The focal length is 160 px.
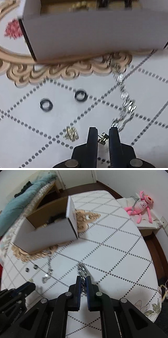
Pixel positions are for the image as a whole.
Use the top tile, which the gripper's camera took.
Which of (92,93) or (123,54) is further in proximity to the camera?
(123,54)

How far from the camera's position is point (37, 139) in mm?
152

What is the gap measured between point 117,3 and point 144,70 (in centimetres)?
13.1

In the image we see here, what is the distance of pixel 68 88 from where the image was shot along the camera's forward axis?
0.579 ft

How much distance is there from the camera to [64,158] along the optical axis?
0.474ft

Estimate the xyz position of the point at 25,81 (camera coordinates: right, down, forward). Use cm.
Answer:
(-6.9, -0.3, 18.0)

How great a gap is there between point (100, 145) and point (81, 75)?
3.14 inches

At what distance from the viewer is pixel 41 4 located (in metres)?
0.234

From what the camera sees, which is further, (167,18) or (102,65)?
(102,65)

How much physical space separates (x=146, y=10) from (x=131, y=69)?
75mm

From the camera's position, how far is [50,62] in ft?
0.625

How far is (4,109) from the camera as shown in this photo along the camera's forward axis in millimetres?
165

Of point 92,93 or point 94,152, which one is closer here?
point 94,152

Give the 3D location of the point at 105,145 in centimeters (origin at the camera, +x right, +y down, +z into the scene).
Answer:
(2.0, 6.1, 15.0)

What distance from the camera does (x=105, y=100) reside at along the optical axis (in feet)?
0.560

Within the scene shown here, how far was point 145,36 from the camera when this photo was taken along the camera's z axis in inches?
6.92

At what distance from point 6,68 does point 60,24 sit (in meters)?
0.095
